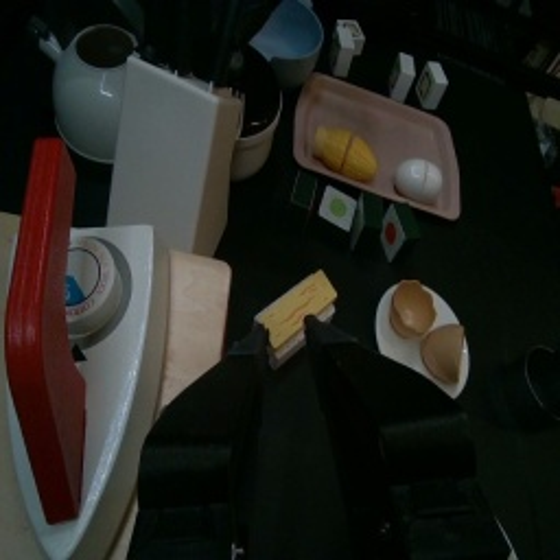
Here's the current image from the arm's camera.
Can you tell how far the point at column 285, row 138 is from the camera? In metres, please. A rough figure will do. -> ~0.47 m
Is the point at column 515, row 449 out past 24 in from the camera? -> Nope
